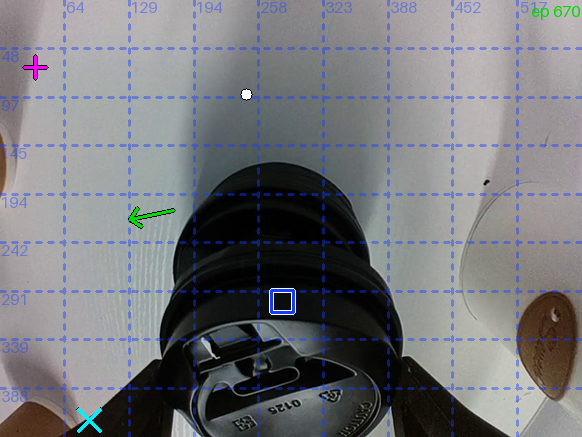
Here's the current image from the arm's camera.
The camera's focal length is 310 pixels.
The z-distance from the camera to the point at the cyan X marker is 54 millimeters.
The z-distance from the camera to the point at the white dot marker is 149 millimeters.
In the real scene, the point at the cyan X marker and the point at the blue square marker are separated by 58 millimeters, point to point.
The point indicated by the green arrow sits 162 millimeters from the camera.
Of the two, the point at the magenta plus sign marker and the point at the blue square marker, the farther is the point at the magenta plus sign marker.
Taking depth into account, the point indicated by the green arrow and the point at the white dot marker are 93 millimeters apart.
